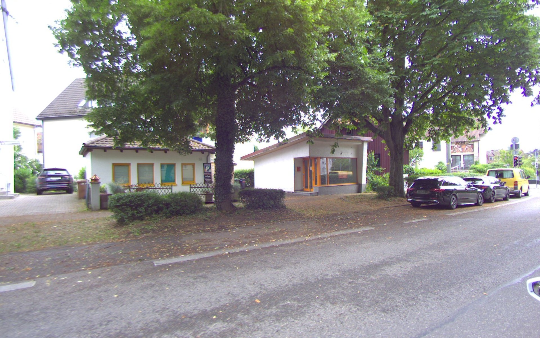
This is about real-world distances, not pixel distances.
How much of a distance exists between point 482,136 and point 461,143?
415 centimetres

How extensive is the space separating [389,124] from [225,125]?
33.6 feet

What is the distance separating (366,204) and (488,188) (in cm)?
822

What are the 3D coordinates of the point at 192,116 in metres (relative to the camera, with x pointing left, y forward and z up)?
(3.60, 12.56, 2.39)

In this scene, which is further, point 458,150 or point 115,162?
point 458,150

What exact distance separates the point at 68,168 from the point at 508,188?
35.3 metres

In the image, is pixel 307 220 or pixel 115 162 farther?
pixel 115 162

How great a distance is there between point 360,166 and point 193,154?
491 inches

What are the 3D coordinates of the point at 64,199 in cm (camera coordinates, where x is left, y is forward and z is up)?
(952, 1272, -124)

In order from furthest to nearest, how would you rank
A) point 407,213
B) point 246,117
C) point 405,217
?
point 246,117 → point 407,213 → point 405,217

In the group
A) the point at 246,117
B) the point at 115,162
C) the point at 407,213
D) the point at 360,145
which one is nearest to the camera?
the point at 407,213

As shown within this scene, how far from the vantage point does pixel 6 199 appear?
12.6 m

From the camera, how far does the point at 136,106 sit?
9.03 m

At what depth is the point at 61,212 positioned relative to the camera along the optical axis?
378 inches

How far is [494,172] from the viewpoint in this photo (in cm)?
1904

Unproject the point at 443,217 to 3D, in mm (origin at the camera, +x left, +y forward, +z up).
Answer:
(-5577, 9011, -1459)

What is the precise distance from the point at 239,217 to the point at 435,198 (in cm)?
879

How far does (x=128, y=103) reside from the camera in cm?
832

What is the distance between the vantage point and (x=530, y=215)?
9605 mm

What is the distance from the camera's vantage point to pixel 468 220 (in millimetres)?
8693

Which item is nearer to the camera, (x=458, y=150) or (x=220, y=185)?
(x=220, y=185)

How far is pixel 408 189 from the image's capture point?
42.4ft

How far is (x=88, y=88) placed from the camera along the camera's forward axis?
7.92m
